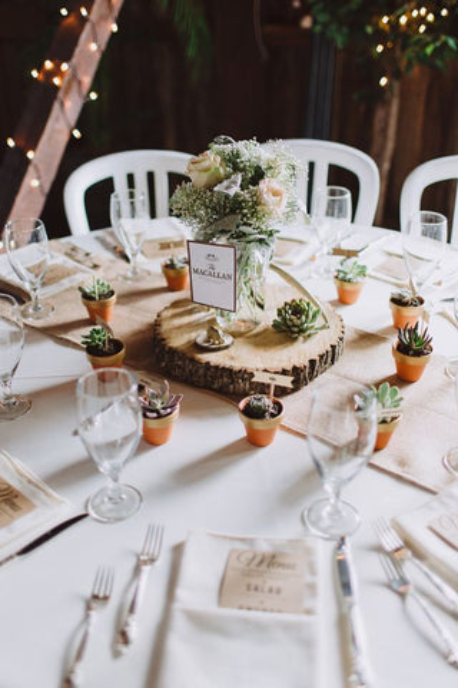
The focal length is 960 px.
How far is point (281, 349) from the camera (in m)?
1.49
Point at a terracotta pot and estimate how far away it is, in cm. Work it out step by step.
Location: (261, 424)
Endpoints: (239, 404), (274, 437)
Apparent span = sqrt((274 - 239)**2 + (437 - 404)**2) = 48 px
Real span ~ 6.4 cm
Depth = focal length * real span / apparent span = 960 * 6.4 / 48 = 128.0 cm
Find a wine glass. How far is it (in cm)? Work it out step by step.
Location: (338, 452)
Endpoints: (329, 538), (347, 381)
Apparent span = sqrt((347 - 329)**2 + (538 - 381)**2) = 158 px
Real span ~ 18.7 cm
Depth = focal length * real span / apparent span = 960 * 18.7 / 158 = 113.6 cm
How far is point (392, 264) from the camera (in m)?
1.87
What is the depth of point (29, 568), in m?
1.11
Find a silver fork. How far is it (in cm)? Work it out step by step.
Location: (139, 586)
Endpoints: (120, 652), (158, 525)
Apparent span = sqrt((158 - 120)**2 + (652 - 525)**2) = 133 px
Real span ~ 15.6 cm
Depth = focal length * real span / apparent span = 960 * 15.6 / 133 = 112.6 cm
